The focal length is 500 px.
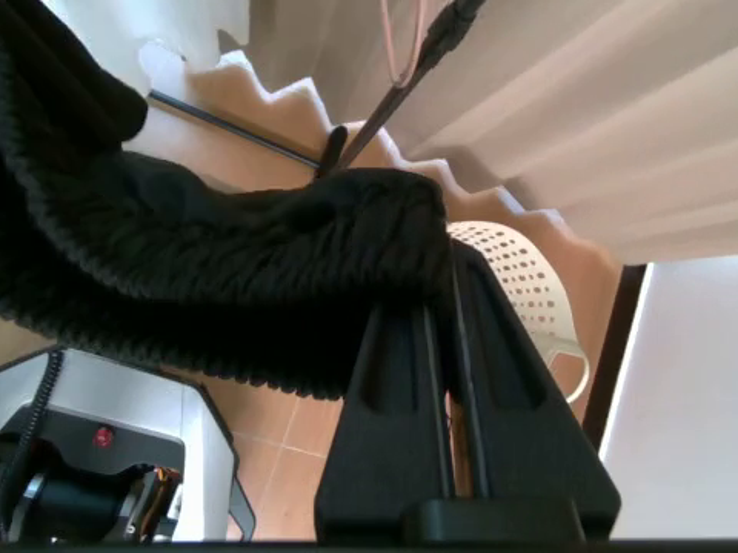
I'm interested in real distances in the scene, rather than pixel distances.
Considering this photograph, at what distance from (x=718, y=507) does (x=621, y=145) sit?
0.779 meters

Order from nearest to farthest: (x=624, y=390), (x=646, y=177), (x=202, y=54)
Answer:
(x=202, y=54)
(x=646, y=177)
(x=624, y=390)

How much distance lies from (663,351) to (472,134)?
2.513 ft

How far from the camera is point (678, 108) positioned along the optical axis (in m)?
0.768

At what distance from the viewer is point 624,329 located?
141.4 centimetres

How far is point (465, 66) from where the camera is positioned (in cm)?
89.0

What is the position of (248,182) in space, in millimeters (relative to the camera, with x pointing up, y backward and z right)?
(229, -1209, -289)

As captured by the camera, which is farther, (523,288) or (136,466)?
(523,288)

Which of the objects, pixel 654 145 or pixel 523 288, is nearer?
pixel 654 145

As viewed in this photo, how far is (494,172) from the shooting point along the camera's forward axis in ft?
3.967

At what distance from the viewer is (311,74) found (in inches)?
47.73

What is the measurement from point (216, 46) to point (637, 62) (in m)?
0.651

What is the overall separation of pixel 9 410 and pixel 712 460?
136.5 centimetres

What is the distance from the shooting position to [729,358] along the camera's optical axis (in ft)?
3.603

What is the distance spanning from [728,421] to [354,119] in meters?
1.104

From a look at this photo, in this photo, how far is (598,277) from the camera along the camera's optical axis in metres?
1.503

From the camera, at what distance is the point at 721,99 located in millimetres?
711

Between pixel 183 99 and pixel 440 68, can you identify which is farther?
pixel 183 99

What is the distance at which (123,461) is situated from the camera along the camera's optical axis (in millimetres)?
872

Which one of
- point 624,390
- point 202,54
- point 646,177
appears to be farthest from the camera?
point 624,390

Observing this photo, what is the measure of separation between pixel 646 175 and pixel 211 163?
97.0cm

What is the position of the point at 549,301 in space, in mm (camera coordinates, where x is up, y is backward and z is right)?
(-57, -1132, 416)

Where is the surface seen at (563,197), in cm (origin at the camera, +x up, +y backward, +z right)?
(20.9, -127.8, 50.8)
